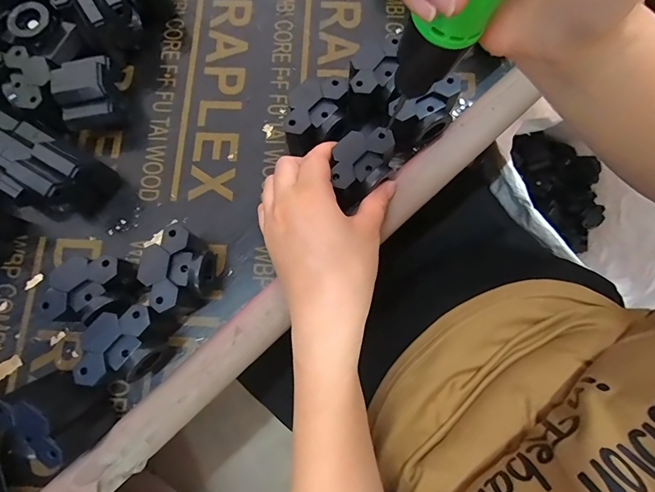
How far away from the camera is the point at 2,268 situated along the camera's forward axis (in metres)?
0.281

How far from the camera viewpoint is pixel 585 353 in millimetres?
277

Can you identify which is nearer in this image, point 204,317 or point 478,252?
point 204,317

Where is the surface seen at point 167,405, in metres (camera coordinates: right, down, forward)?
(-0.111, 0.110, 0.253)

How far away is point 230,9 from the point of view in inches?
13.04

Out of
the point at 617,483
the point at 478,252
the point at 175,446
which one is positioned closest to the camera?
the point at 617,483

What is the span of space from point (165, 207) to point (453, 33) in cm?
23.7

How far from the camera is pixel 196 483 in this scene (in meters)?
0.894

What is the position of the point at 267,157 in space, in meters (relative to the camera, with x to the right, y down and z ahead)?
(-0.049, -0.072, 0.301)

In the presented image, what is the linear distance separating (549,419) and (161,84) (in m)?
0.389

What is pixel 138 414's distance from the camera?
25.4cm

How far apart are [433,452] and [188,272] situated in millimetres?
238

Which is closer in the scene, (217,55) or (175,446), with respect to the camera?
(217,55)

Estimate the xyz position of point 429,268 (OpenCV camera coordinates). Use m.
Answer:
(0.122, 0.027, 0.442)

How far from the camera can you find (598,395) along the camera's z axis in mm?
215

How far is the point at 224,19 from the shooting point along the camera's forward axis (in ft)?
1.080

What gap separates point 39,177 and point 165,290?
0.383ft

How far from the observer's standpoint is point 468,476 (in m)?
0.267

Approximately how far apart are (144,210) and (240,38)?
0.566ft

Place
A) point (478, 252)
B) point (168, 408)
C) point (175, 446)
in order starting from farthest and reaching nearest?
point (175, 446), point (478, 252), point (168, 408)

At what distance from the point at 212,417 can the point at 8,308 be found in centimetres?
85.3

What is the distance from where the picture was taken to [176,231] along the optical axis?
0.246 meters

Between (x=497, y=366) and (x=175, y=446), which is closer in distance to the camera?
(x=497, y=366)
